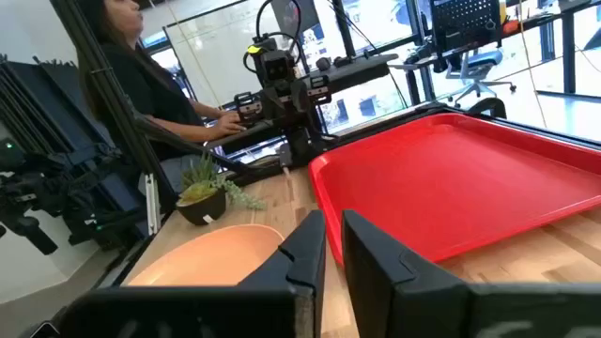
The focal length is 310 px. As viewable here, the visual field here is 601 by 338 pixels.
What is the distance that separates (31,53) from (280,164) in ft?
9.94

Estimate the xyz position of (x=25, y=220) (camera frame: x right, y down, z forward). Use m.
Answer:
(-0.574, 0.103, 0.616)

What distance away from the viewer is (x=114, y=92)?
66.0 cm

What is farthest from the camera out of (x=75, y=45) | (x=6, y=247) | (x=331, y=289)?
(x=6, y=247)

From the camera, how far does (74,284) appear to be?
2.54 m

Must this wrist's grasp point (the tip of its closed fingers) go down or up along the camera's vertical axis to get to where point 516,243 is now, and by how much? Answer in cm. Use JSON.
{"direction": "down", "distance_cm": 6.0}

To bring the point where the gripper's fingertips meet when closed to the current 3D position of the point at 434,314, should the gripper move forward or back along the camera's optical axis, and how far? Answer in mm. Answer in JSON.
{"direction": "back", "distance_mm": 64}

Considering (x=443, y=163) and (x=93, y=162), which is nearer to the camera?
(x=443, y=163)

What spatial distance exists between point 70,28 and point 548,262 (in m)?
0.87

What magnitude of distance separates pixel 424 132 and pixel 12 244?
330.0 cm

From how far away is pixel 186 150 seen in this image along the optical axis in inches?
29.14

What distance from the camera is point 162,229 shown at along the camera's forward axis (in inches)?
26.84

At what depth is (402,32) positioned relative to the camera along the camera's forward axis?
3.34 m

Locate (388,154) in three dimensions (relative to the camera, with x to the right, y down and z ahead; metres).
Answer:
(0.176, -0.033, 0.653)

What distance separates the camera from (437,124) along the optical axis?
0.70 metres

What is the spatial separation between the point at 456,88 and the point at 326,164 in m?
3.25

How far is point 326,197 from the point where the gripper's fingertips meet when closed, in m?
0.43

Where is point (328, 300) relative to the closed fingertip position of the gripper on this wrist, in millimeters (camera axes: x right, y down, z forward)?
(13, 126, 225)

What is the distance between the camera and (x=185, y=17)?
3046 millimetres

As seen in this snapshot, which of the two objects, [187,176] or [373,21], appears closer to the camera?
[187,176]

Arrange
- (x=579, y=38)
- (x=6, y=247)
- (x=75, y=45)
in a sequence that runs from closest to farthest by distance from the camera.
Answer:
(x=75, y=45) < (x=6, y=247) < (x=579, y=38)

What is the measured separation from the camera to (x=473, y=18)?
2.25 meters

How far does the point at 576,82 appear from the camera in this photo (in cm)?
293.2

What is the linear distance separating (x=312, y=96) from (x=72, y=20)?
510mm

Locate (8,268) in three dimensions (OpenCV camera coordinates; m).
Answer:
(-2.487, 0.820, 2.523)

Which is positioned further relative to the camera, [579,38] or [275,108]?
[579,38]

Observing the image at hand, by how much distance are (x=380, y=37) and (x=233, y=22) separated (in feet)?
5.22
